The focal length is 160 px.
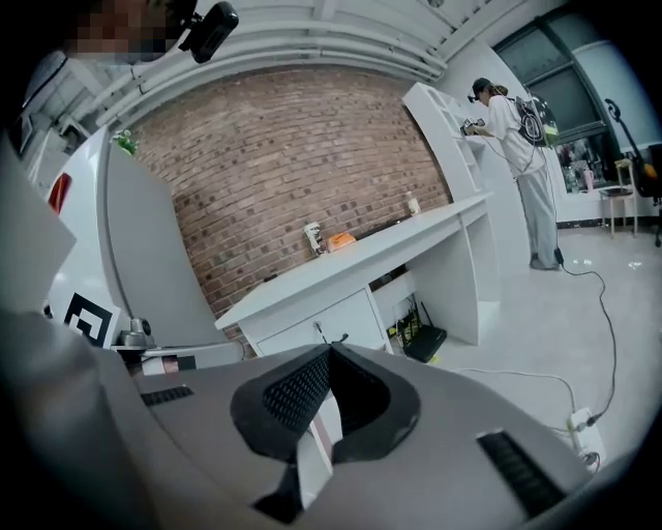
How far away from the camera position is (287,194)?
0.86 meters

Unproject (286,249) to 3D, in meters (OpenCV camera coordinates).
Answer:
(-0.262, -0.091, 0.872)

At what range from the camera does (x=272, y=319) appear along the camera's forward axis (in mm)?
328

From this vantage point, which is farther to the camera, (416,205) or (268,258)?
(416,205)

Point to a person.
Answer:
(521, 156)

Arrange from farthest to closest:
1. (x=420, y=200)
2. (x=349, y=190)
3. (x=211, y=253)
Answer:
(x=420, y=200)
(x=349, y=190)
(x=211, y=253)

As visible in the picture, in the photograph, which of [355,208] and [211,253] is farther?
[355,208]

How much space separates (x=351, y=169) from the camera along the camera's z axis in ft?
3.18

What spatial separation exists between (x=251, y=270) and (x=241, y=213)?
33.1 cm

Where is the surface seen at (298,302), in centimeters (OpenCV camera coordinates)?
(-7.5, 8.3, 34.2)

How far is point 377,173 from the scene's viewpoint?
1025 millimetres

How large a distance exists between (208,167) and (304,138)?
0.64 metres

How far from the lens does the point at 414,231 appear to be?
0.38 m

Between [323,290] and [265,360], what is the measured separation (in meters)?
0.28

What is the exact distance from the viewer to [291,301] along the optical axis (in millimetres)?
337

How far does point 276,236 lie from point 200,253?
1.507 ft

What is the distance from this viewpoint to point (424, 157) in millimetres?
1169

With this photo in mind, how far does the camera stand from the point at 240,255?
801 mm
